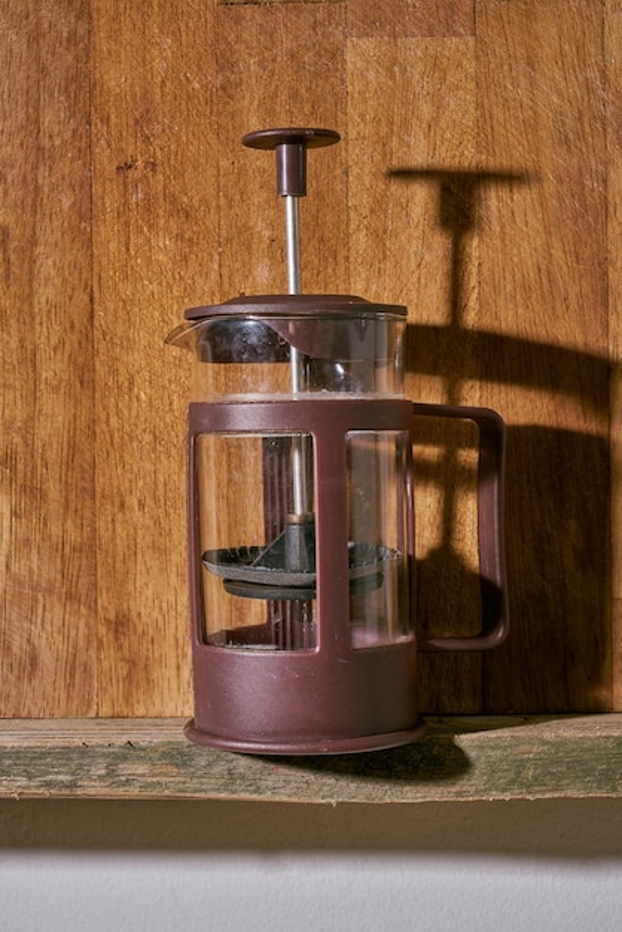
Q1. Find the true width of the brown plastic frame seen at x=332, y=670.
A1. 115 mm

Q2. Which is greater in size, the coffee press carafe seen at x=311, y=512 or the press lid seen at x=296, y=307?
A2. the coffee press carafe

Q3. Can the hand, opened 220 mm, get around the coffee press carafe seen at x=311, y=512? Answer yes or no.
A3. yes

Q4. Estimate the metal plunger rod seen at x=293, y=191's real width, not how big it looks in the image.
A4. 4 mm

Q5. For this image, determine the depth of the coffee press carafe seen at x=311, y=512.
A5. 758 mm

